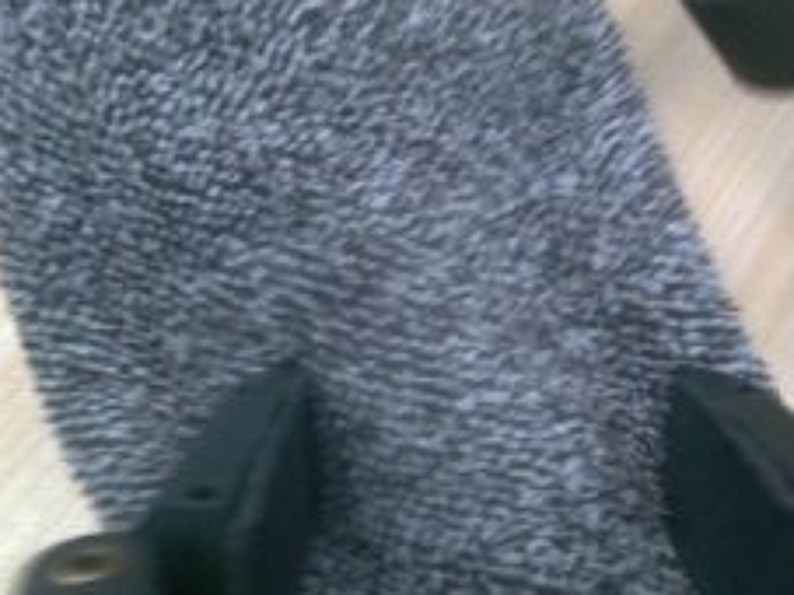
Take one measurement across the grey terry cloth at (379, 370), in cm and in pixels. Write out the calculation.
True size ~ 8.8 cm
Edges: (50, 409), (741, 328)
Apparent size = sqrt((741 - 50)**2 + (409 - 328)**2) = 696 px
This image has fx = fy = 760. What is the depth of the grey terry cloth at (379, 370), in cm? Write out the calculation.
Depth = focal length * true size / apparent size = 760 * 8.8 / 696 = 9.6 cm
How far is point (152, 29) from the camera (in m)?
0.099
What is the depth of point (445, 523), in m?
0.089
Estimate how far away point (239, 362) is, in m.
0.095
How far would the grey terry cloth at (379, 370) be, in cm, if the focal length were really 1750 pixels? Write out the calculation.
Depth = focal length * true size / apparent size = 1750 * 8.8 / 696 = 22.1 cm
